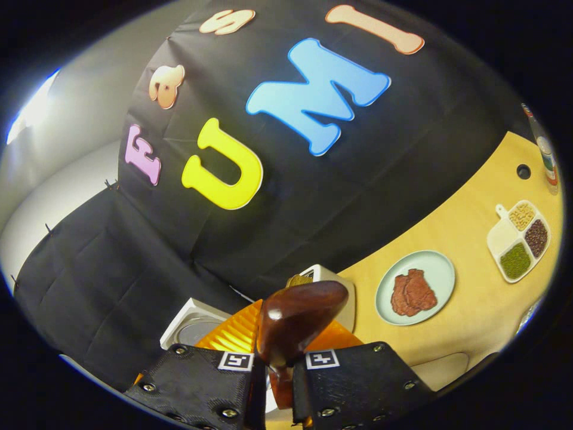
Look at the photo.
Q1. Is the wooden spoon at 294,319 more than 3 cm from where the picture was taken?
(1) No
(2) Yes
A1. 2

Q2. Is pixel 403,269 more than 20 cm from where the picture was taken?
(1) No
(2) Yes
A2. 2

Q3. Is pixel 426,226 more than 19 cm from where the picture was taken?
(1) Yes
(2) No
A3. 1

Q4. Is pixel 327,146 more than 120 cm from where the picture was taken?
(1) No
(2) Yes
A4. 1

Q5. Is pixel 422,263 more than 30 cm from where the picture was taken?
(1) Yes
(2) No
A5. 1

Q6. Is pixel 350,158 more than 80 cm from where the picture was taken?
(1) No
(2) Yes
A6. 1

